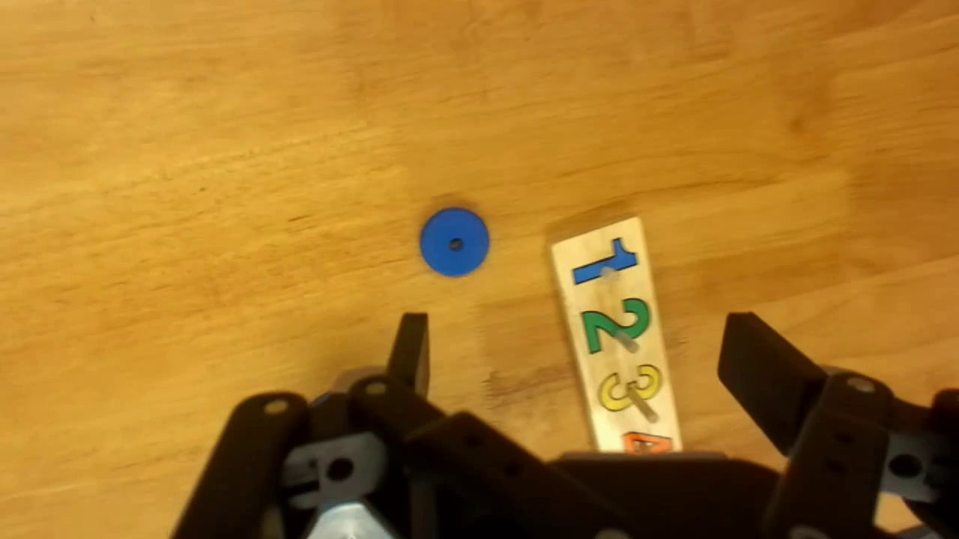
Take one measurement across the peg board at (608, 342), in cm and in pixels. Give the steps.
Physical span ≈ 5.5 cm
Edges: (573, 349), (662, 333)
Span in the image = √((662 − 573)² + (349 − 333)²) = 90 px
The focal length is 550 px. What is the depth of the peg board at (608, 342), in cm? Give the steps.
Distance = focal length × physical span / span in the image = 550 × 5.5 / 90 = 33.6 cm
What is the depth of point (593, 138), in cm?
29.9
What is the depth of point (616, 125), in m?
0.30
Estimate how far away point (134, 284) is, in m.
0.28
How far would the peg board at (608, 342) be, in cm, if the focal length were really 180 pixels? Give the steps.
Distance = focal length × physical span / span in the image = 180 × 5.5 / 90 = 11.0 cm
